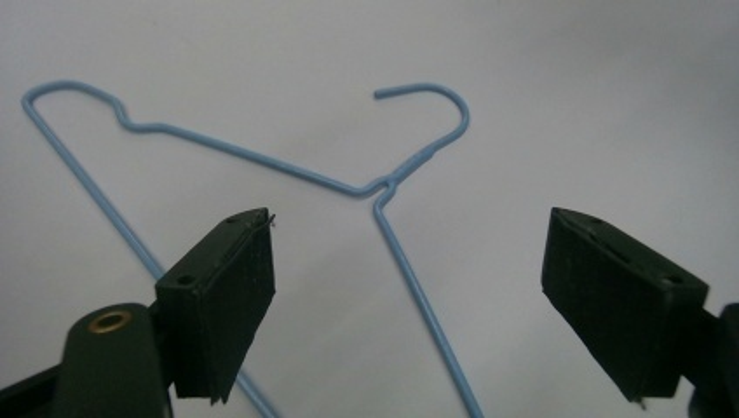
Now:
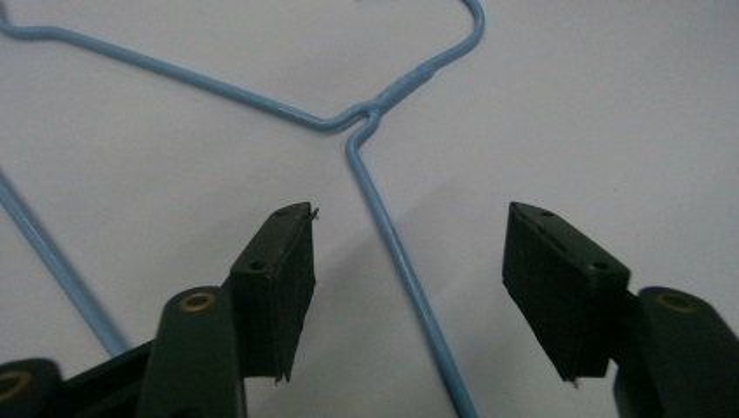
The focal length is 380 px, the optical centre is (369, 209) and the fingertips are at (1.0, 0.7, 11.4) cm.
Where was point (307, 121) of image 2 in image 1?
[343, 188]
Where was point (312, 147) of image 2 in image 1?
[348, 208]
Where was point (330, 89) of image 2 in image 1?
[359, 166]
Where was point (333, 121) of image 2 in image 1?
[363, 189]
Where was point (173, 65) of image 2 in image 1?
[248, 150]
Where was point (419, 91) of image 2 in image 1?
[422, 168]
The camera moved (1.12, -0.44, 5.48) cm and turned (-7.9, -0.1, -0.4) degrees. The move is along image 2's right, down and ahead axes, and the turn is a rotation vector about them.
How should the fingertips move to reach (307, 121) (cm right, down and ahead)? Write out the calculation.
In image 1: (343, 188)
Lens distortion: small
Corrected for the turn = (343, 188) rotated by (7.9, 0.1, 0.4) degrees = (344, 135)
Disparity in x = 344 - 307 = 37 px
Pixels from centre = 344 - 369 = -25 px
Depth = (focal length * move right - pixels from centre * move ahead) / disparity = (380 * 1.12 - (-25) * 5.48) / 37 = (425.6 - (-137)) / 37 = 562.6 / 37 = 15.2 cm
Right of the camera = (x - centre x) * depth / focal length = (307 - 369) * 15.2 / 380 = -2.5 cm
Down from the camera = (y - centre y) * depth / focal length = (121 - 209) * 15.2 / 380 = -3.5 cm
From the fingertips = (right, down, depth) - fingertips = (-2.5, -3.5, 15.2) - (1.0, 0.7, 11.4) = (-3.5, -4.2, 3.8) cm
Between the fingers? no
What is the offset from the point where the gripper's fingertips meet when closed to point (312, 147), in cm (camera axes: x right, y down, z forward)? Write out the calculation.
In image 1: (348, 208)
Lens distortion: small
Corrected for the turn = (348, 208) rotated by (7.9, 0.1, 0.4) degrees = (349, 155)
Disparity in x = 349 - 312 = 37 px
Pixels from centre = 349 - 369 = -20 px
Depth = (focal length * move right - pixels from centre * move ahead) / disparity = (380 * 1.12 - (-20) * 5.48) / 37 = (425.6 - (-109.6)) / 37 = 535.2 / 37 = 14.5 cm
Right of the camera = (x - centre x) * depth / focal length = (312 - 369) * 14.5 / 380 = -2.2 cm
Down from the camera = (y - centre y) * depth / focal length = (147 - 209) * 14.5 / 380 = -2.4 cm
From the fingertips = (right, down, depth) - fingertips = (-2.2, -2.4, 14.5) - (1.0, 0.7, 11.4) = (-3.2, -3.1, 3.1) cm
Between the fingers? no
